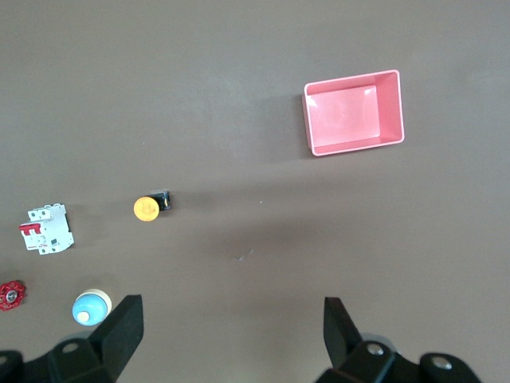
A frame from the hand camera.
1. Does the end effector need a leftward or rightward shift to align with the yellow cap at <146, 207>?
left
2. Tell me the along-axis distance from the gripper's tips to the yellow cap at <146, 207>.
roughly 12 inches
